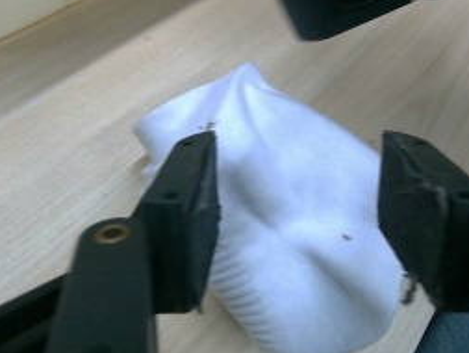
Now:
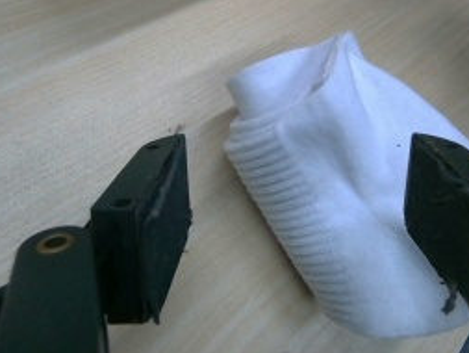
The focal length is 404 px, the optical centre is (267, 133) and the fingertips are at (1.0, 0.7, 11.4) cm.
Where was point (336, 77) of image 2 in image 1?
[234, 110]
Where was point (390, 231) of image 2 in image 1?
[301, 255]
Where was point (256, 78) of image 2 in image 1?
[159, 124]
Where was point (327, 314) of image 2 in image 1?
[256, 344]
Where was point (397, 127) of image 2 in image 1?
[300, 151]
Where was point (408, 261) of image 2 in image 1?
[323, 282]
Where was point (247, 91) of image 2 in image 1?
[153, 137]
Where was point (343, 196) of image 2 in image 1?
[251, 228]
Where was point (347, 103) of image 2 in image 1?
[245, 135]
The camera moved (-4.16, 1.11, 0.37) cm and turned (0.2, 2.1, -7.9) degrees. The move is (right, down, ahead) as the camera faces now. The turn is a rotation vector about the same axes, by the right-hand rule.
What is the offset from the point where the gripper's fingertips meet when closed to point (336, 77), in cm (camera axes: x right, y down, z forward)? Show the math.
Match in image 1: (234, 110)
Lens distortion: small
With the camera's turn undone = (234, 110) rotated by (-0.2, -2.1, 7.9) degrees = (222, 106)
Parallax in x = 222 - 336 = -114 px
Pixels from centre = 222 - 267 = -45 px
Depth = (focal length * move right - pixels from centre * move ahead) / parallax = (404 * (-4.16) - (-45) * 0.37) / (-114) = (-1680.64 - (-16.65)) / (-114) = -1663.99 / (-114) = 14.6 cm
Right of the camera = (x - centre x) * depth / focal length = (336 - 267) * 14.6 / 404 = 2.5 cm
Down from the camera = (y - centre y) * depth / focal length = (77 - 133) * 14.6 / 404 = -2.0 cm
From the fingertips = (right, down, depth) - fingertips = (2.5, -2.0, 14.6) - (1.0, 0.7, 11.4) = (1.5, -2.7, 3.2) cm
Would the fingertips close on that exact spot? no
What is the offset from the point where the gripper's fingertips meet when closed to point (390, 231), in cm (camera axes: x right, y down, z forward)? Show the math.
Match in image 1: (301, 255)
Lens distortion: small
With the camera's turn undone = (301, 255) rotated by (-0.2, -2.1, 7.9) degrees = (269, 259)
Parallax in x = 269 - 390 = -121 px
Pixels from centre = 269 - 267 = 2 px
Depth = (focal length * move right - pixels from centre * move ahead) / parallax = (404 * (-4.16) - 2 * 0.37) / (-121) = (-1680.64 - 0.74) / (-121) = -1681.38 / (-121) = 13.9 cm
Right of the camera = (x - centre x) * depth / focal length = (390 - 267) * 13.9 / 404 = 4.2 cm
Down from the camera = (y - centre y) * depth / focal length = (231 - 133) * 13.9 / 404 = 3.4 cm
From the fingertips = (right, down, depth) - fingertips = (4.2, 3.4, 13.9) - (1.0, 0.7, 11.4) = (3.2, 2.7, 2.5) cm
Would the fingertips close on that exact spot? no
